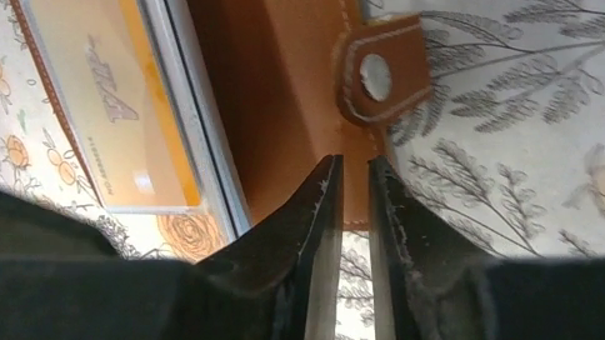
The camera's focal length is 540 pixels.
Query: Determine the axial distance between the fingertips and the yellow-gold card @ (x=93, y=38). Round it.
Result: 4 cm from the fingertips.
Query: What side-to-side motion aligns the claw with the yellow-gold card? Round it.
Result: 8 cm to the left, roughly.
